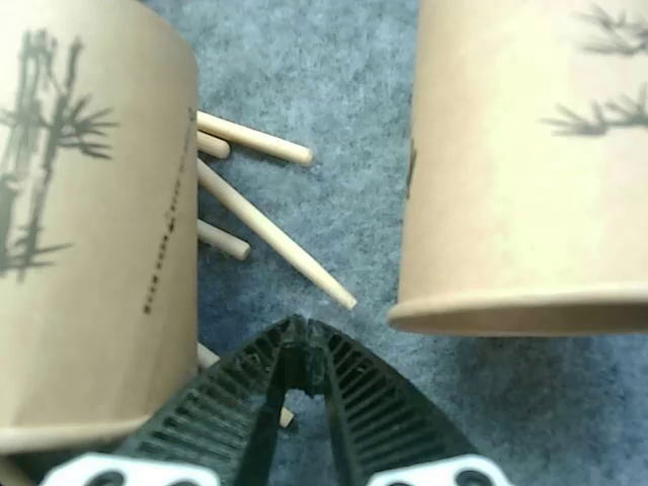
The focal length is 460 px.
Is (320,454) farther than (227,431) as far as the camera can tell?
Yes

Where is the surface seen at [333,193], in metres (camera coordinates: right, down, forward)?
(-0.001, -0.016, 0.143)

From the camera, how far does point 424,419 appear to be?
88 millimetres

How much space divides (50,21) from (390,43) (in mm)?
99

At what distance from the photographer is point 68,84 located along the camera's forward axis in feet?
0.276

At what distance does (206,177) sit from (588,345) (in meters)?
0.123

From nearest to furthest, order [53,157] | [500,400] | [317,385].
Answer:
[53,157]
[317,385]
[500,400]

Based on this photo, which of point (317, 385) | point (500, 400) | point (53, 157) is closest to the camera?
point (53, 157)

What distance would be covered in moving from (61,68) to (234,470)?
78 mm

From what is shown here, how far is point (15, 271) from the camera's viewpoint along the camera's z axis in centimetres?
7.4

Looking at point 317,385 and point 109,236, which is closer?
point 109,236

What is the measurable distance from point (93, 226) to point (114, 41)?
38 mm

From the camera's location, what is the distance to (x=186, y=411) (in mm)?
89

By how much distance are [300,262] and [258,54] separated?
2.85 inches

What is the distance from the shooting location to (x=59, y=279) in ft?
0.254

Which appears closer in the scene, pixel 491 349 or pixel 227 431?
pixel 227 431

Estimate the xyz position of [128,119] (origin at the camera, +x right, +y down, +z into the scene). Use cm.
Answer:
(-4.1, -2.4, 9.0)

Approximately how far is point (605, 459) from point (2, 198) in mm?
155

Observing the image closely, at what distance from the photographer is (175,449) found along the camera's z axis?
0.259 ft

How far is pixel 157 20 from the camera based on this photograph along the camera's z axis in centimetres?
9.9

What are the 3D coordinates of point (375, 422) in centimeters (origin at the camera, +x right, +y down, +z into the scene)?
(0.8, 3.4, 8.7)

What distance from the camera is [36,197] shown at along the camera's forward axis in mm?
78

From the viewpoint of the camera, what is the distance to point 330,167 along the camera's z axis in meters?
0.145
